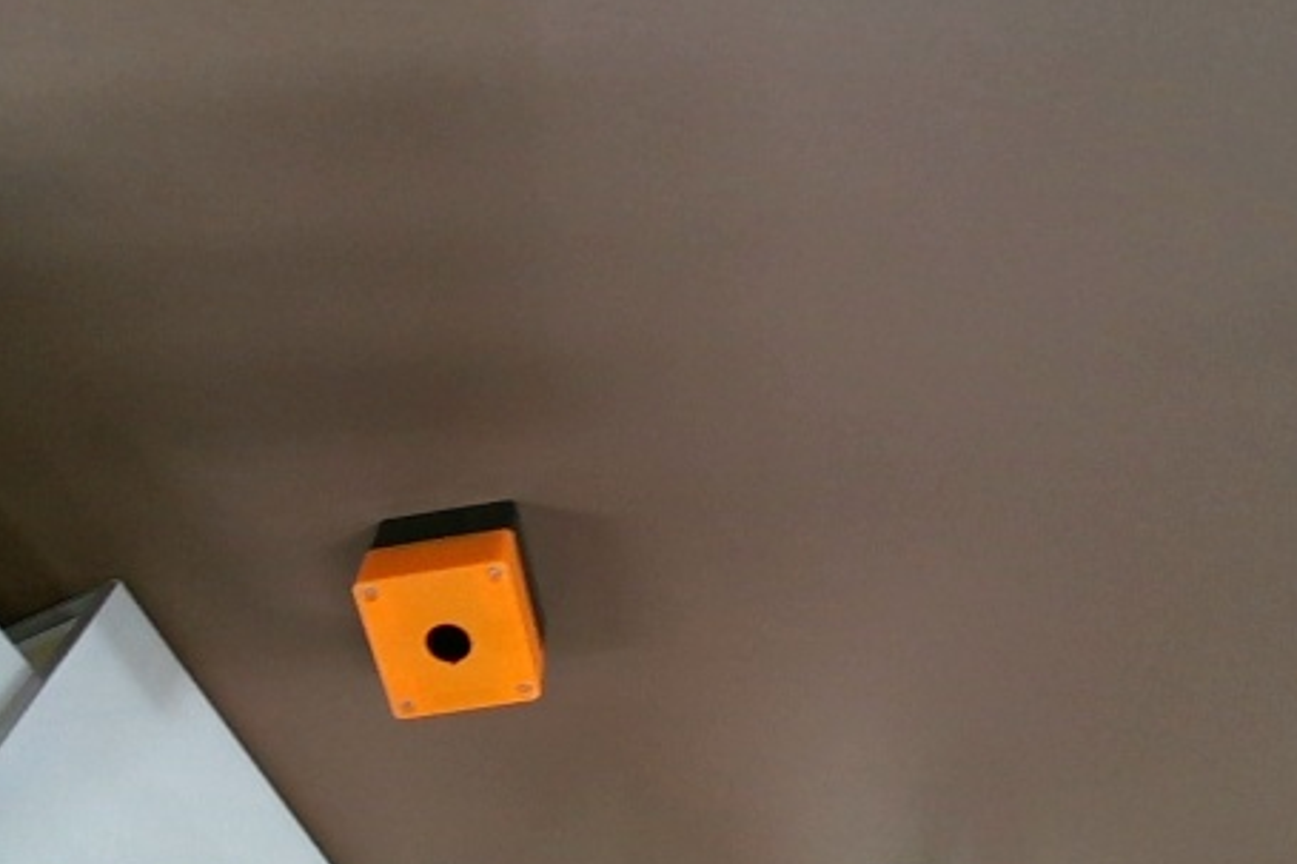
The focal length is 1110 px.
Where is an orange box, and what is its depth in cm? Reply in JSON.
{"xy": [448, 611], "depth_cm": 50.6}
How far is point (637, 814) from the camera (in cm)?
64.3
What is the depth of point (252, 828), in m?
0.59
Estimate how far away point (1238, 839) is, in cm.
65.2
